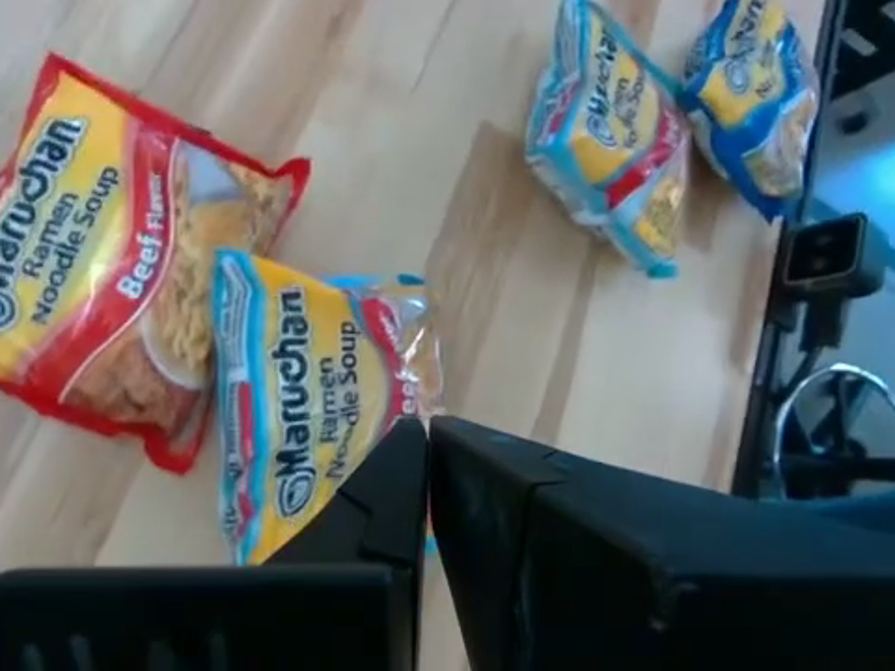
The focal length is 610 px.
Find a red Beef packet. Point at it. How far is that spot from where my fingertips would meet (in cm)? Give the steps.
Where the fingertips would meet: pixel (425, 448), depth ≈ 11.0 cm
Red Beef packet: pixel (84, 317), depth ≈ 22.5 cm
Ahead = object depth - fingertip depth = 22.5 - 11.0 = 11.5 cm
Right of the fingertips ≈ -11.6 cm
Down from the fingertips ≈ -2.8 cm
Distance = √(ahead² + right² + down²) = √(11.5² + (-11.6)² + (-2.8)²) = 16.6 cm
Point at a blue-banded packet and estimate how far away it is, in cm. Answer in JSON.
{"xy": [310, 401], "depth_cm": 23.5}
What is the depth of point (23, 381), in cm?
21.7
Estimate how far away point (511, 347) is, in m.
0.334
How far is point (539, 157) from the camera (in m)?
0.305
